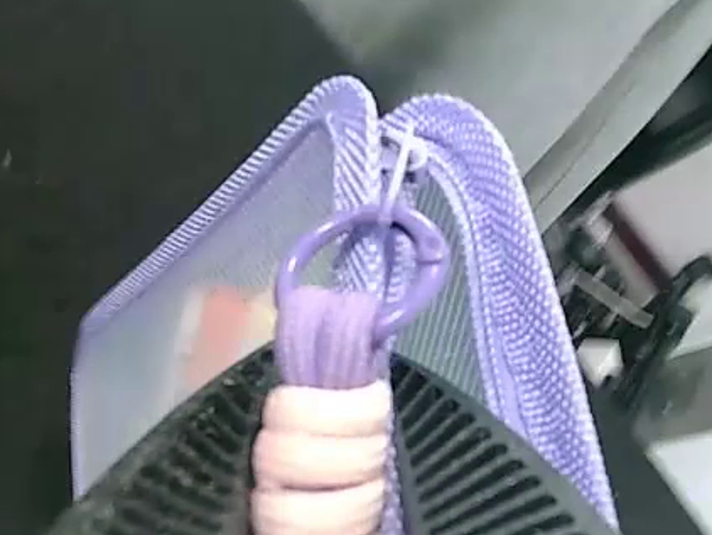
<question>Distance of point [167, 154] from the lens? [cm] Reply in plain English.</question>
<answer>The image puts point [167, 154] at a depth of 39.2 cm.</answer>
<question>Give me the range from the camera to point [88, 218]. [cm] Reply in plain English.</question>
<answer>Point [88, 218] is at a depth of 35.5 cm.</answer>
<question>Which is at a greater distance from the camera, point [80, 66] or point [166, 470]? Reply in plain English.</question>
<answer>Of point [80, 66] and point [166, 470], the one with the larger depth is point [80, 66].</answer>
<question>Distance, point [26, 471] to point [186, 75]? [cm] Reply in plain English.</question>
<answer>The Euclidean distance from point [26, 471] to point [186, 75] measures 22.0 cm.</answer>
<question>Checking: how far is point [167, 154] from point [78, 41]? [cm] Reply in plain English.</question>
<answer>The segment joining point [167, 154] and point [78, 41] has a length of 7.2 cm.</answer>
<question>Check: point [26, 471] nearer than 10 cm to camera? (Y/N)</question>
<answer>N.</answer>
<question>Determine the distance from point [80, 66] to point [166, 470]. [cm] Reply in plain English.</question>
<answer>A string stretched from point [80, 66] to point [166, 470] would measure 33.1 cm.</answer>
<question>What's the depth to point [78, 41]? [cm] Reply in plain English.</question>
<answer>The z-distance from the camera to point [78, 41] is 39.0 cm.</answer>
